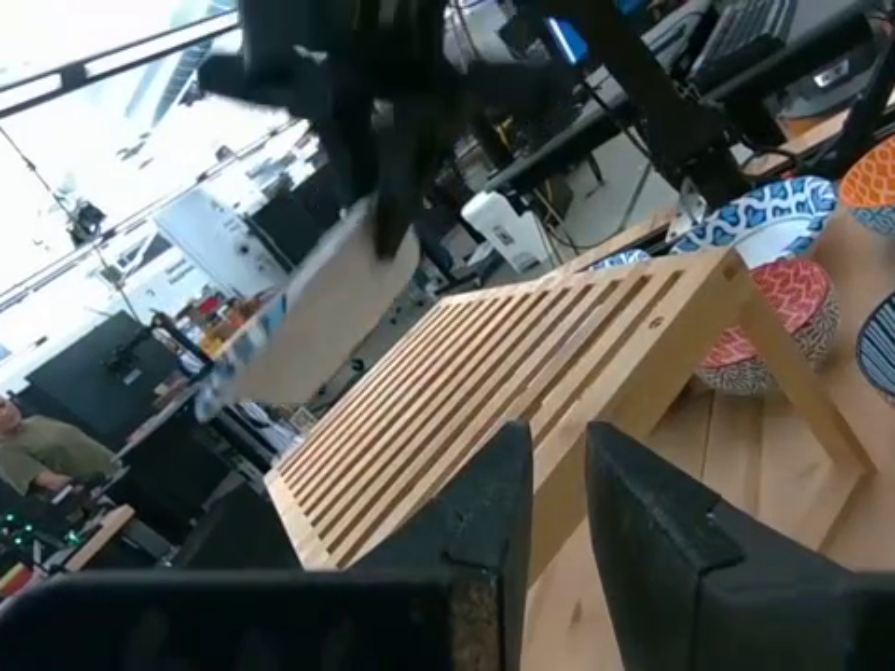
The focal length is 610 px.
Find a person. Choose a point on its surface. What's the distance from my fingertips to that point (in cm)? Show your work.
Where the fingertips would meet: pixel (559, 447), depth ≈ 11.0 cm
Person: pixel (13, 448), depth ≈ 283.3 cm
Ahead = object depth - fingertip depth = 283.3 - 11.0 = 272.3 cm
Right of the fingertips ≈ -233.2 cm
Down from the fingertips ≈ 48.4 cm
Total distance = √(ahead² + right² + down²) = √(272.3² + (-233.2)² + 48.4²) = 361.8 cm
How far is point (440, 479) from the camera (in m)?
0.32
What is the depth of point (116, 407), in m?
3.23
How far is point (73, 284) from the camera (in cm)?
394.5
